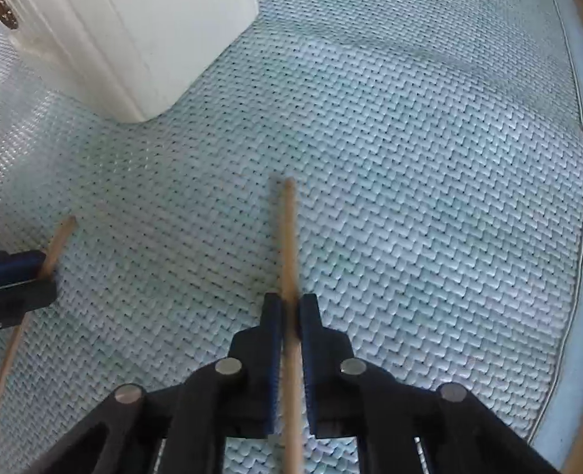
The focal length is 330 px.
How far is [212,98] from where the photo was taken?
163 mm

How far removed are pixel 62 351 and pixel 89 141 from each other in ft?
0.394

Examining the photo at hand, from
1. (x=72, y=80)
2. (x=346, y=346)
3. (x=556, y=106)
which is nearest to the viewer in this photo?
(x=346, y=346)

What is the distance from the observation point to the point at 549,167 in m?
0.140

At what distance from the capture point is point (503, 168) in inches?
5.64

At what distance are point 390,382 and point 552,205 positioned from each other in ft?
0.469

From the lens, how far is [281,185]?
14.6cm

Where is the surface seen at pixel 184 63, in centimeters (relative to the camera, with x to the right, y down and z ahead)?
(-5.7, -9.1, 14.9)

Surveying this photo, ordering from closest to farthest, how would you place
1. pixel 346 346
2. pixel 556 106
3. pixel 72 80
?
pixel 346 346, pixel 72 80, pixel 556 106

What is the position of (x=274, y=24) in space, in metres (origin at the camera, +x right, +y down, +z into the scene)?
(-0.011, -0.137, 0.178)

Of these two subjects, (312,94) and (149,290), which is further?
(312,94)

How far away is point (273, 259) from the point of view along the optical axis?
13.8 cm

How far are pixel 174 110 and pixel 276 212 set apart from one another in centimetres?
8.6

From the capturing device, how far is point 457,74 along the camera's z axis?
0.524 feet

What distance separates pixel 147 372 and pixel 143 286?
0.040m

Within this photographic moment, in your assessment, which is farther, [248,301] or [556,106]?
[556,106]

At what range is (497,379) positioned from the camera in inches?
4.60

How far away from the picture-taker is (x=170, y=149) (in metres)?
0.154

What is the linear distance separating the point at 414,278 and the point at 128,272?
0.423 ft

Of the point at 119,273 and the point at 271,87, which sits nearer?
the point at 119,273

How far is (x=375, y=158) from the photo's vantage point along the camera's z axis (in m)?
0.149

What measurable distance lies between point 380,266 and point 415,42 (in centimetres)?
14.6

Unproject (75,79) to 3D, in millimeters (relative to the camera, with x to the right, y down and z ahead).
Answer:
(-113, -81, 128)
